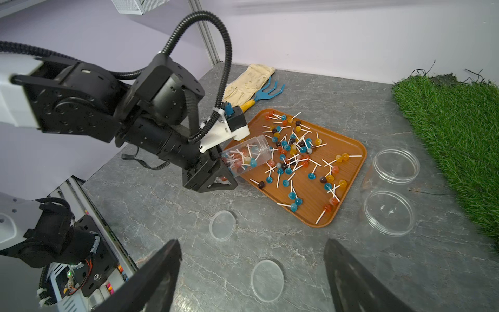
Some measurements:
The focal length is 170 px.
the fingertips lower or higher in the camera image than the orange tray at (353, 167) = Lower.
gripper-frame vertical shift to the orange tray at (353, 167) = 111mm down.
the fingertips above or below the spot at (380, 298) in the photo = Above.
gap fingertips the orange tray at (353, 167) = 362mm.
